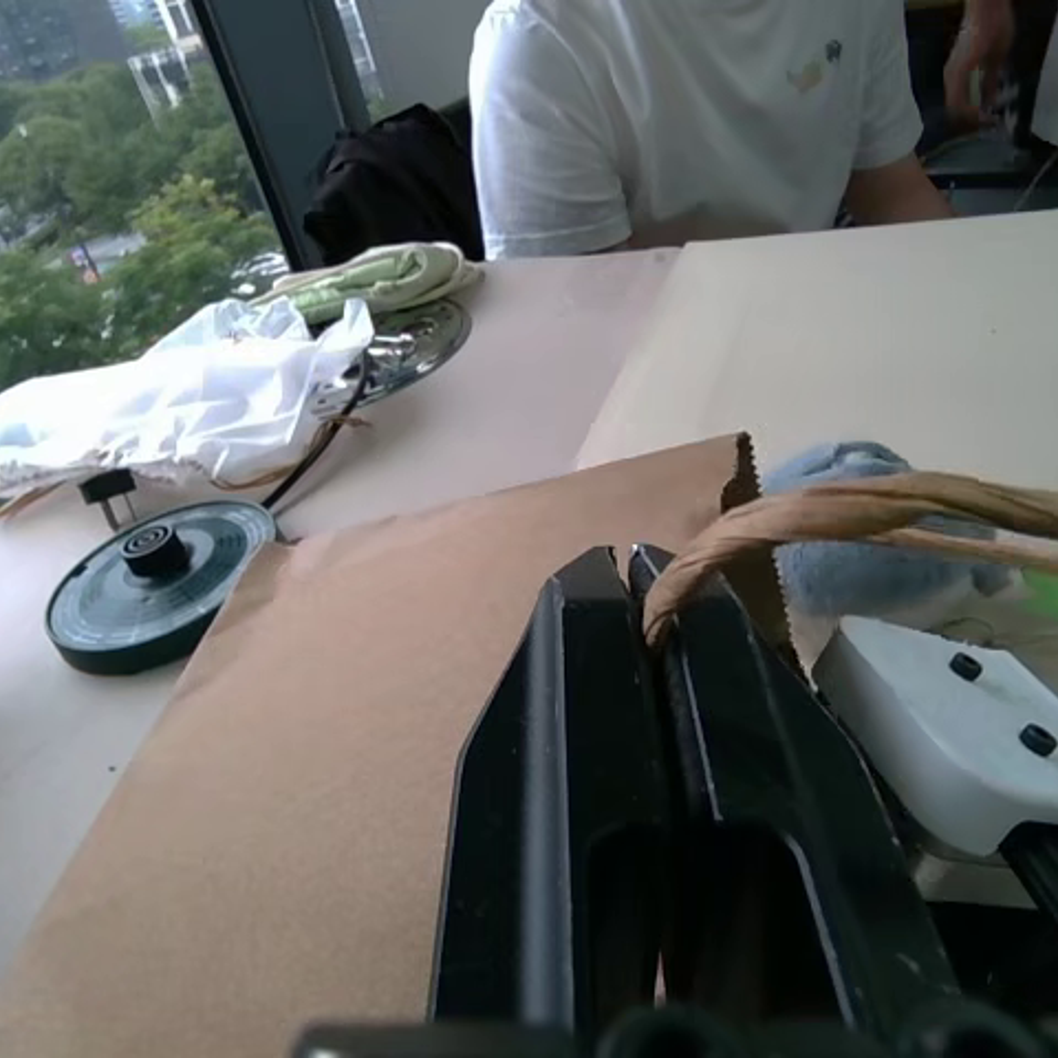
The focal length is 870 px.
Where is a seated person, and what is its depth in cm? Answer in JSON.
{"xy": [699, 113], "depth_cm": 76.2}
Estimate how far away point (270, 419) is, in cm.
49.6
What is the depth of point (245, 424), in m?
0.50
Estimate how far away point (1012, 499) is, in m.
0.08
